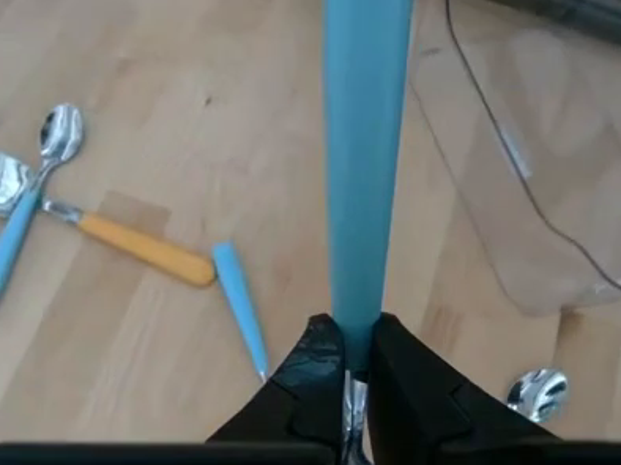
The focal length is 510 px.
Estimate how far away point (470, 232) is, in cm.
37.3
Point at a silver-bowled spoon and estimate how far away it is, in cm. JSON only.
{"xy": [63, 123], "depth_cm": 35.4}
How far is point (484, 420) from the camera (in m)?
0.06
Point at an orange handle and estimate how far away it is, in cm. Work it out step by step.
Position in the image: (169, 257)
Edge pixels: (79, 223), (214, 277)
Apparent span = √((214 - 79)² + (277 - 223)²) = 145 px
Actual span ≈ 9.7 cm
Distance = focal length × actual span / apparent span = 510 × 9.7 / 145 = 34.1 cm
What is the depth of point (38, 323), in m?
0.33
